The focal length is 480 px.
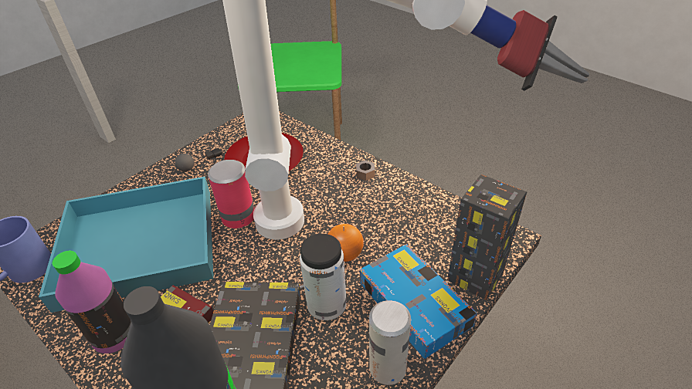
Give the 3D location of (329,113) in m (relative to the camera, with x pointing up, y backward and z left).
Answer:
(0.454, -2.666, 0.093)

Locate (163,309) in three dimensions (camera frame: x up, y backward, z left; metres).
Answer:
(-0.103, -0.429, 0.164)

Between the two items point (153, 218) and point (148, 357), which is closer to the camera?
point (148, 357)

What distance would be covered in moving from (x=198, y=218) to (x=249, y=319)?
0.29 metres

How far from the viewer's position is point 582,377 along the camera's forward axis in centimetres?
149.1

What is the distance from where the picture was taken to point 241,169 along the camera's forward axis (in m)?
0.85

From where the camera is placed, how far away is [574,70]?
2.385 ft

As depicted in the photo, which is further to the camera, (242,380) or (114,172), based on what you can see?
(114,172)

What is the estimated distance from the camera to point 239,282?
2.558ft

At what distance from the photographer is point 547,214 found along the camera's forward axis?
79.41 inches

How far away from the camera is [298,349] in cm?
72.0

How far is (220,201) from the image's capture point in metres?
0.87

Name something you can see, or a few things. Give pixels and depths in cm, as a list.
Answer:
- can (388,342): 59.4 cm
- jar (323,276): 67.5 cm
- bottle (91,302): 65.3 cm
- box (420,297): 73.7 cm

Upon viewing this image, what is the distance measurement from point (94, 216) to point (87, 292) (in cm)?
34.9

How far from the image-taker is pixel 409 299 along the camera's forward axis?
73.4 centimetres

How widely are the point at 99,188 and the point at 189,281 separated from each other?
170.8 centimetres

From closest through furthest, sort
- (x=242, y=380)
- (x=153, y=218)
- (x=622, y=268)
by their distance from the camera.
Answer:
(x=242, y=380), (x=153, y=218), (x=622, y=268)

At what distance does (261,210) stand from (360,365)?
0.35 metres
